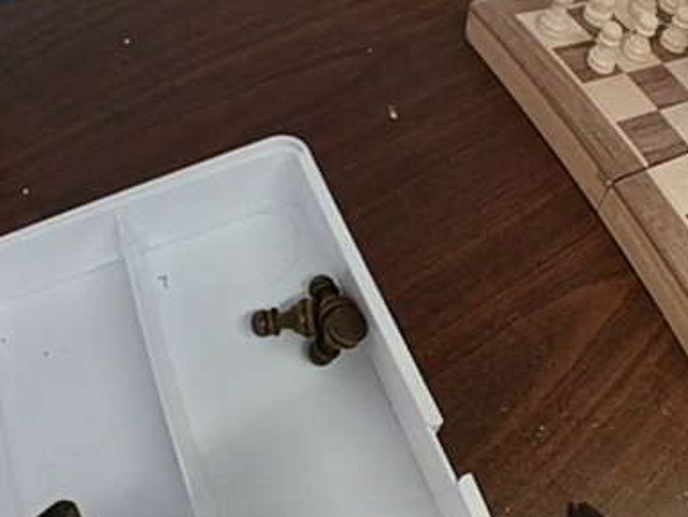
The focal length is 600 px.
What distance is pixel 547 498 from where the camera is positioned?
209 millimetres

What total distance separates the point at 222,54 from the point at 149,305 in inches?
6.82

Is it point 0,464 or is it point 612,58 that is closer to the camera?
point 0,464

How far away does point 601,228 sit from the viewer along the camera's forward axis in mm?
271

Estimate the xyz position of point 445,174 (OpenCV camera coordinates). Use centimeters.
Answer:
(5.0, -4.1, 28.8)

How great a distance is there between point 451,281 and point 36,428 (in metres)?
0.187

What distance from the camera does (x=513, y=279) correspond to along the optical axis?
0.845 ft

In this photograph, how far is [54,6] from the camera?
0.376 meters

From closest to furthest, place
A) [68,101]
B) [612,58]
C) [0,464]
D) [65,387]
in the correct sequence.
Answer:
[0,464]
[65,387]
[612,58]
[68,101]

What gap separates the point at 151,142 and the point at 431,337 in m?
0.176

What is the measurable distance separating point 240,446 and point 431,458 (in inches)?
2.88

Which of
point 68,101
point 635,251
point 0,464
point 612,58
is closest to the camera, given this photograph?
point 0,464

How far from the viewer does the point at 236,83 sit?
0.323 m

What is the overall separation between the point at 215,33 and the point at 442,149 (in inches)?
6.40

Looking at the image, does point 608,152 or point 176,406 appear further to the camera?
point 608,152

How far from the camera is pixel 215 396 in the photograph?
0.229m

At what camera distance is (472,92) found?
1.042 ft

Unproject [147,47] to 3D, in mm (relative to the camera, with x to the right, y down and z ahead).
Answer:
(-122, -131, 344)

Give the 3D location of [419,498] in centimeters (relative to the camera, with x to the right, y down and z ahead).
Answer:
(2.8, 8.8, 20.9)

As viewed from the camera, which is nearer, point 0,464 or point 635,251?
point 0,464

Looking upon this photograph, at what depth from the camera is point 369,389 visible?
0.231m

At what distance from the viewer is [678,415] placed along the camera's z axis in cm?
22.3

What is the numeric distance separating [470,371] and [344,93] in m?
0.165
